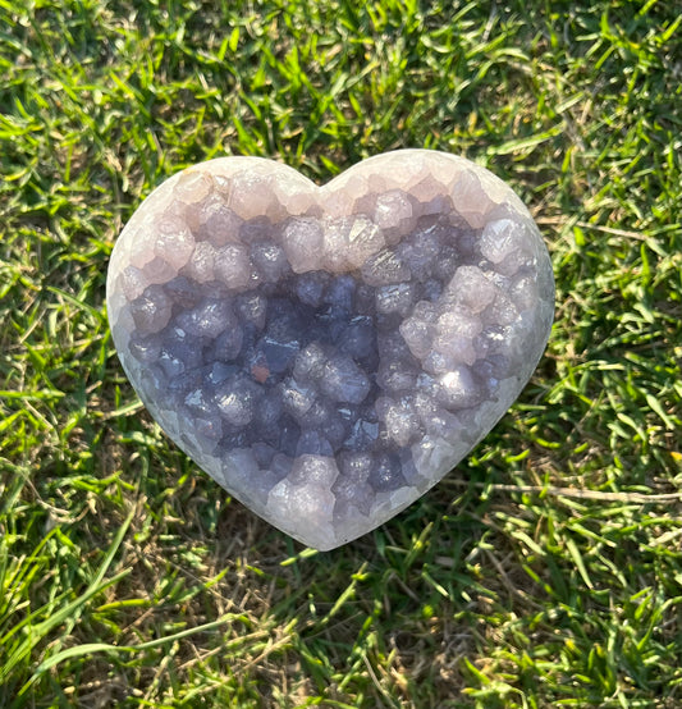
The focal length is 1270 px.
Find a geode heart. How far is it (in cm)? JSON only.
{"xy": [330, 326], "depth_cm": 30.0}
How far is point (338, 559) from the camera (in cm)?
34.3
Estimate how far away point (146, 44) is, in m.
0.370
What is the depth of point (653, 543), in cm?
34.2
